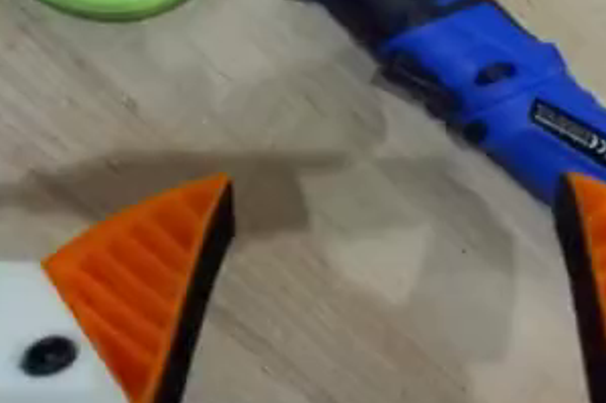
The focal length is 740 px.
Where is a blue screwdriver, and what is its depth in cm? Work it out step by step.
Location: (465, 63)
Opposite edges: (451, 130), (530, 33)
Size in pixels = √((530 - 451)² + (130 - 33)²) = 125 px
Actual size ≈ 5.0 cm
Distance from the camera = focal length · actual size / size in pixels = 740 · 5.0 / 125 = 29.6 cm
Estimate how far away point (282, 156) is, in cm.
29.8
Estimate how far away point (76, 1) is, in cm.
25.5
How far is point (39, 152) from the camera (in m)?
0.269
